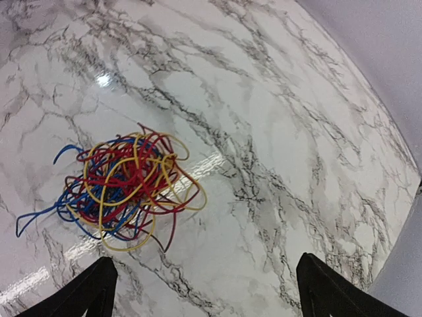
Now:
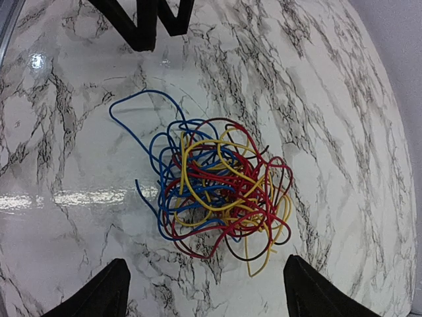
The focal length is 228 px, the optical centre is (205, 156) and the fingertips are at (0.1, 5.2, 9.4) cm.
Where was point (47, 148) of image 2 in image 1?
out of view
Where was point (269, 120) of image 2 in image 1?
[130, 65]
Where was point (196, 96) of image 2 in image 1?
[64, 80]
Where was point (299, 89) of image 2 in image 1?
[154, 29]
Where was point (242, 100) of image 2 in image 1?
[102, 63]
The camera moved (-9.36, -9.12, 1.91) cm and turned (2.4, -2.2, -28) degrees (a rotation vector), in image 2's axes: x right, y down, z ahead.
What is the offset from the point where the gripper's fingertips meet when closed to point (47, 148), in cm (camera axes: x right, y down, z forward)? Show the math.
Match in image 1: out of view, so can't triangulate
Estimated depth ≈ 16.8 cm
Right of the camera ≈ -14.0 cm
Down from the camera ≈ -0.7 cm
Offset = (right, down, depth) − fingertips = (-14.0, -0.7, 16.8) − (0.1, 5.2, 9.4) = (-14.1, -5.9, 7.4) cm
Between the fingers? no
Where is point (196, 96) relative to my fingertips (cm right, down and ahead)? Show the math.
Match in image 1: (64, 80)
Lens distortion: too large to triangulate
Estimated depth ≈ 22.4 cm
Right of the camera ≈ -0.9 cm
Down from the camera ≈ -6.1 cm
Offset = (right, down, depth) − fingertips = (-0.9, -6.1, 22.4) − (0.1, 5.2, 9.4) = (-1.0, -11.3, 13.0) cm
Between the fingers? no
